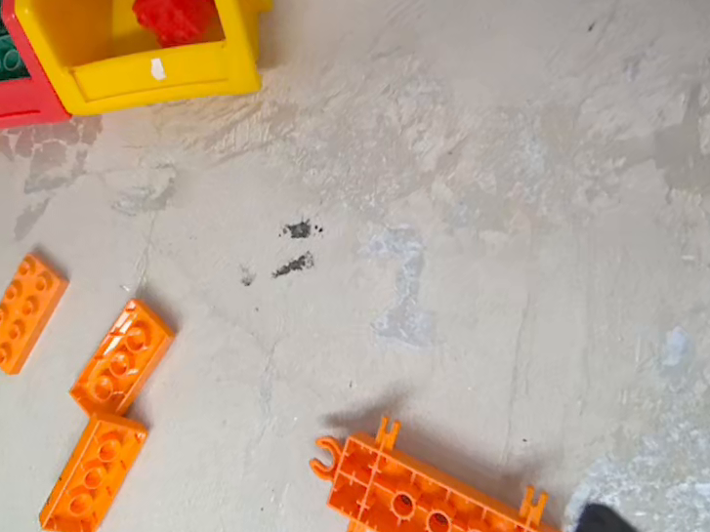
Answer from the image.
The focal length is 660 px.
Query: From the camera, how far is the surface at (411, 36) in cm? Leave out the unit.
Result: 34.8
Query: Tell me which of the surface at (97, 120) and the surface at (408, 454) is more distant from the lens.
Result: surface at (97, 120)
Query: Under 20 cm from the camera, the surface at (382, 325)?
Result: No
